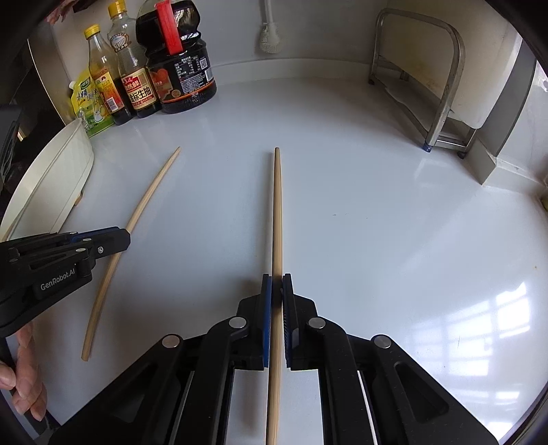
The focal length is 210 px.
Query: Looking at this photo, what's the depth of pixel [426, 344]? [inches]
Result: 4.1 in
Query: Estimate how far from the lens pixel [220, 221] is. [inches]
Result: 6.5 in
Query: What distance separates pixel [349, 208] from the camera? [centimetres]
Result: 16.2 cm
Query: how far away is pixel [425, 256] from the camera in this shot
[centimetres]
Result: 13.7 cm
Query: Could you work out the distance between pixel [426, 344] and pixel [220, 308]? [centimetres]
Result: 14.9 cm
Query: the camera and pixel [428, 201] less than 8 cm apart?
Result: no
